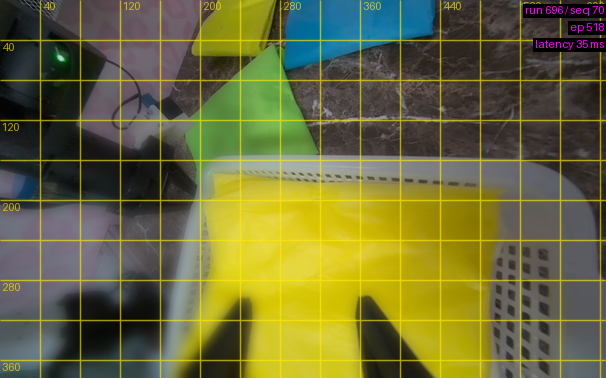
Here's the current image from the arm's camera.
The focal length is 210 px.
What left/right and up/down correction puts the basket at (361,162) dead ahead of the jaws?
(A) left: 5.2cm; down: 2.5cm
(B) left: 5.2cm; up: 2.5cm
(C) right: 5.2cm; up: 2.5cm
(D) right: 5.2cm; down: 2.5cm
C
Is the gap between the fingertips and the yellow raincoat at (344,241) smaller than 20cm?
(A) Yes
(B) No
A
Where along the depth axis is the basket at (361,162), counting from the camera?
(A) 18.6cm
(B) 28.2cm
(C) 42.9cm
A
